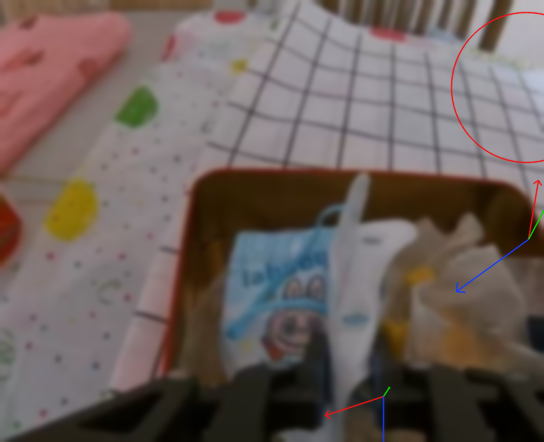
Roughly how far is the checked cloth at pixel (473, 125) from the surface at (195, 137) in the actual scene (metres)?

0.238 m

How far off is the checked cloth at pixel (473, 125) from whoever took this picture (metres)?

0.362 m

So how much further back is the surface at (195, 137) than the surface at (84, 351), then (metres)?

0.118 m

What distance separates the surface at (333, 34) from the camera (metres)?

0.438 m

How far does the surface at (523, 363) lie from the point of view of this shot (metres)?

0.145 m

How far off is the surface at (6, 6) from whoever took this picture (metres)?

0.521 m

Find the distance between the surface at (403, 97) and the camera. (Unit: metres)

0.382 m

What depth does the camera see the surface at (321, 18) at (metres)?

0.439 m

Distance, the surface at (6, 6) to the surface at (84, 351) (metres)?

0.569 m

